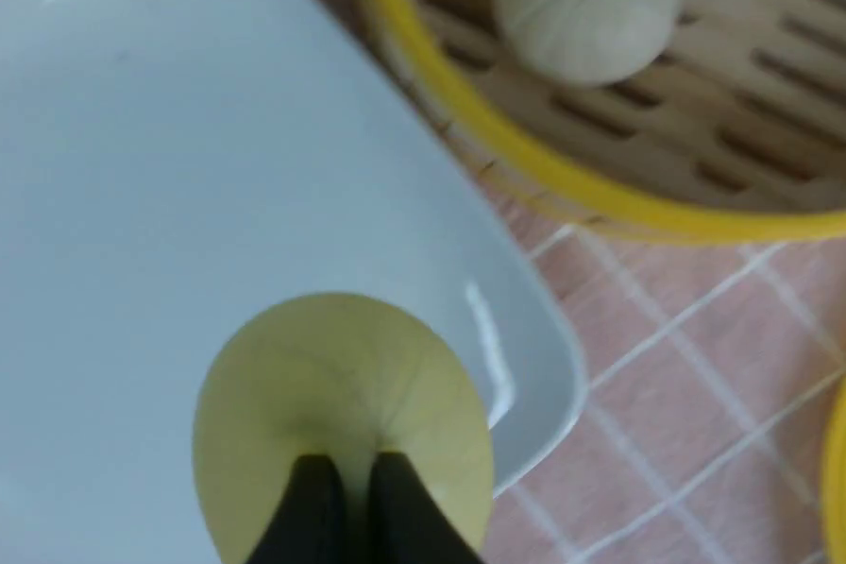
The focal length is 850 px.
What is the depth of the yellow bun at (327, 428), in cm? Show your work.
Actual size: about 4.3 cm
Edge pixels: (194, 443), (484, 412)
Size in pixels = sqrt((484 - 194)^2 + (443 - 412)^2) = 292 px
Depth = focal length * actual size / size in pixels = 850 * 4.3 / 292 = 12.5 cm
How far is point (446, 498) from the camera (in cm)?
11.8
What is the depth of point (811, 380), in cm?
29.2
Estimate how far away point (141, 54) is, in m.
0.30
